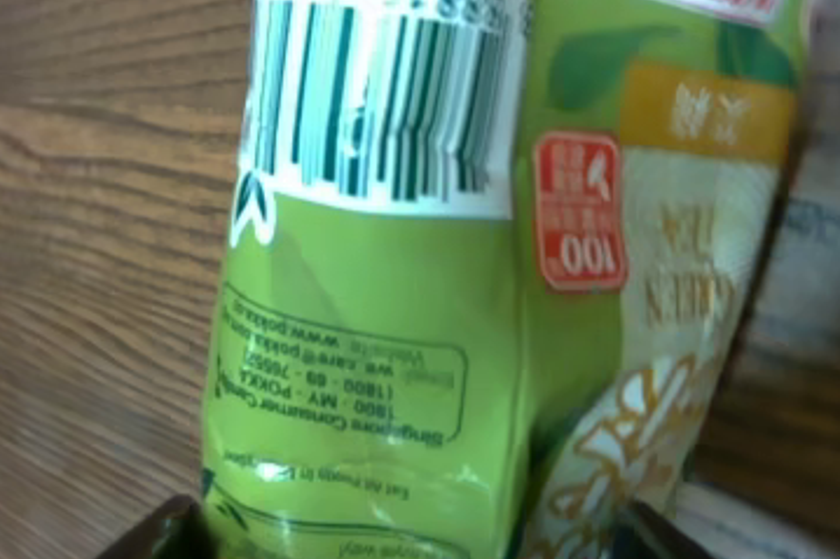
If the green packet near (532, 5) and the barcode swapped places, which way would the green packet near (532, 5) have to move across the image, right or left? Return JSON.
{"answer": "left"}
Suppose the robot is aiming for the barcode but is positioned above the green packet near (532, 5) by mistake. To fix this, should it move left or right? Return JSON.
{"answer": "left"}
